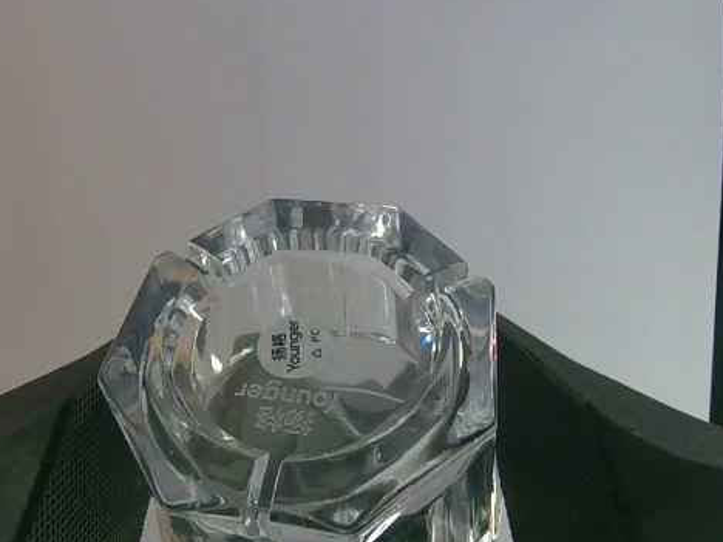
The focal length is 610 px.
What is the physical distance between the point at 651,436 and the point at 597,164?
0.63 meters

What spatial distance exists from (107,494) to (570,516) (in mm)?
75

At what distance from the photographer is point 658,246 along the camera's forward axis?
0.67 metres

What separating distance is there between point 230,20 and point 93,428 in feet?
2.04

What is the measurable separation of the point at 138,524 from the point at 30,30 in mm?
663

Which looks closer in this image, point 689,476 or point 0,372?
point 689,476

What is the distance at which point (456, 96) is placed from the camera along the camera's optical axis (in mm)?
647

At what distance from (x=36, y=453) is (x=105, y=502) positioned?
2.9 centimetres

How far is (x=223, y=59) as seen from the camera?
63.5cm

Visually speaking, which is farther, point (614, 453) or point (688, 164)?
point (688, 164)

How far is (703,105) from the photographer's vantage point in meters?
0.65

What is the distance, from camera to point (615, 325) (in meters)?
0.67

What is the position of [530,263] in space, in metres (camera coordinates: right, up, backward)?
(0.183, 0.009, -0.665)

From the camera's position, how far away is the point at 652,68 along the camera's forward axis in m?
0.65

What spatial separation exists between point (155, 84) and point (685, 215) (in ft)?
1.94

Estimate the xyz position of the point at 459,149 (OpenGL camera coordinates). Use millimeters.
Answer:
(105, 132, -651)

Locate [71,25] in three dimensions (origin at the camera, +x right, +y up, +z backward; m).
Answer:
(-0.312, 0.265, -0.619)

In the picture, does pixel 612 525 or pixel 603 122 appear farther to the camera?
pixel 603 122

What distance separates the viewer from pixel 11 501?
2.77 inches

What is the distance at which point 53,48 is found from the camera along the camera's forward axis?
0.62 meters

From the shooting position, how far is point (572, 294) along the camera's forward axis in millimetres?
670
